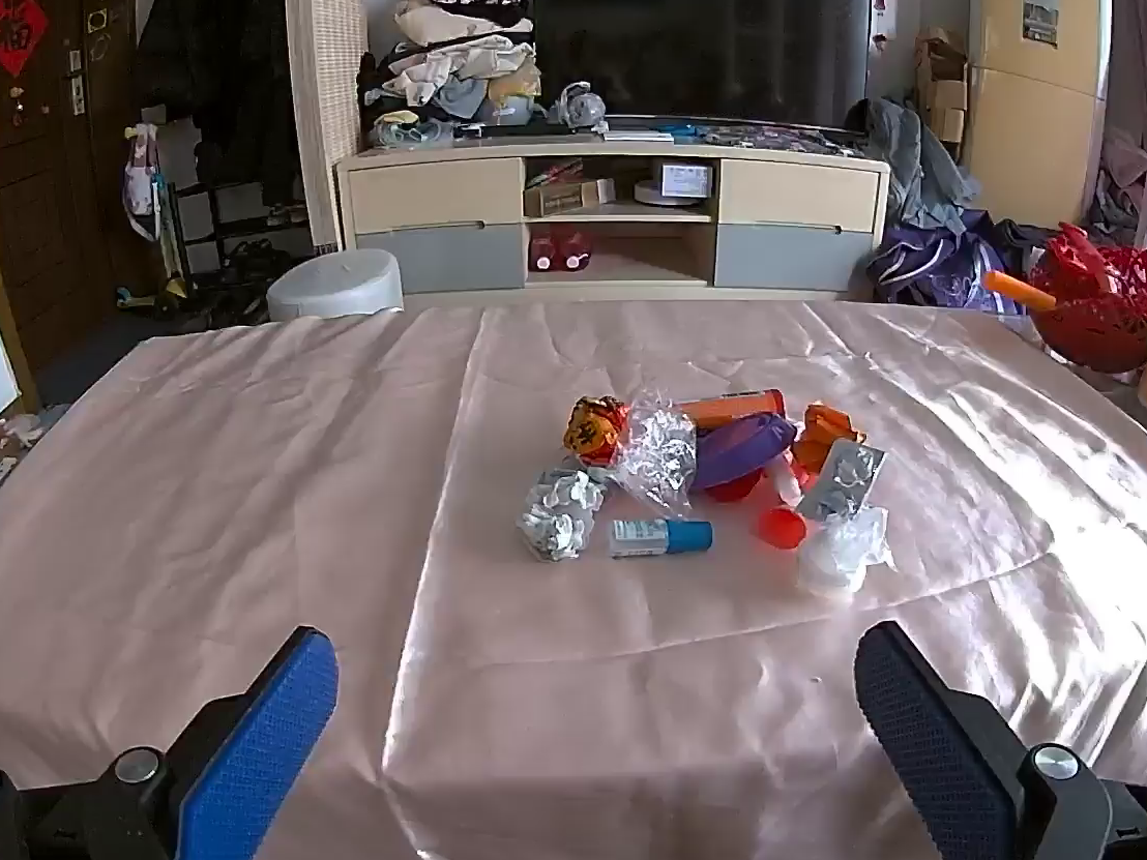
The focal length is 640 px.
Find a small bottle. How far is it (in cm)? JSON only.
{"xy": [642, 534], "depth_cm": 33.4}
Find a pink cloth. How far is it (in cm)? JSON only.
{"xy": [601, 759], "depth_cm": 23.8}
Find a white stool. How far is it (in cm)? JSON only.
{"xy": [354, 282], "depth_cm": 127.4}
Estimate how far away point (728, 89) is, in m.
1.74
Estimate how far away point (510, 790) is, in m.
0.23
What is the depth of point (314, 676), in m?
0.10
